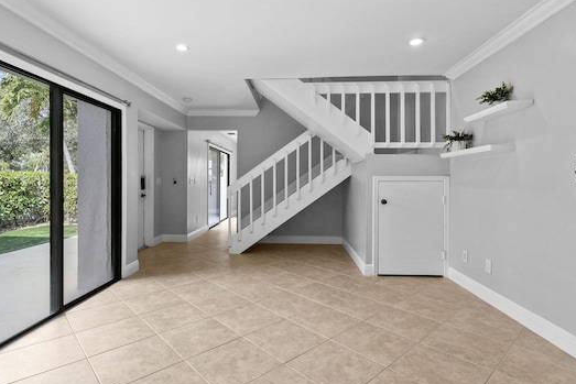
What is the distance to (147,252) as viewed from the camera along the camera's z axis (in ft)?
15.9

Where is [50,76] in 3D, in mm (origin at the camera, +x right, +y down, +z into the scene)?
(-1953, -950, 2411)

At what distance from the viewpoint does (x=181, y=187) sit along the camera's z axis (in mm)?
5613

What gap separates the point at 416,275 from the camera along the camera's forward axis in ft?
12.5

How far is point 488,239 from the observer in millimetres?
3019

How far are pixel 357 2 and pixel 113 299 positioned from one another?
3361mm

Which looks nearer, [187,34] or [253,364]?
[253,364]

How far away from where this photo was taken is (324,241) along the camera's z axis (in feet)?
18.8

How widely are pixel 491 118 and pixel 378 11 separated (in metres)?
1.53

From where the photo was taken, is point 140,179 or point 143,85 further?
point 140,179

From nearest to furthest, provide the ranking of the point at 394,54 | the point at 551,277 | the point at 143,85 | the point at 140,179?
the point at 551,277 < the point at 394,54 < the point at 143,85 < the point at 140,179

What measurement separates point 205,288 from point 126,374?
146cm

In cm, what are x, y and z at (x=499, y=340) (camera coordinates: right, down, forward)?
(156, 109, 233)

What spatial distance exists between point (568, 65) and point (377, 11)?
4.48ft

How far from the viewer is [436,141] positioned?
4.14 metres

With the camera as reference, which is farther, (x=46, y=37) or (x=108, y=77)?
(x=108, y=77)

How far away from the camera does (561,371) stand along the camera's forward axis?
6.49 feet

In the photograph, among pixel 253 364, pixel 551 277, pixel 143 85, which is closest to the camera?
pixel 253 364

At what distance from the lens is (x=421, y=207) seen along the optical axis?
377 centimetres

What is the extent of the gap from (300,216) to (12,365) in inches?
171

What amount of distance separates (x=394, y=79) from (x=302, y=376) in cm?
500

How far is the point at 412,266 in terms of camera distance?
3811 millimetres

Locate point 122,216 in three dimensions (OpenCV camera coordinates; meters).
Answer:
(-1.94, 0.28, 3.51)
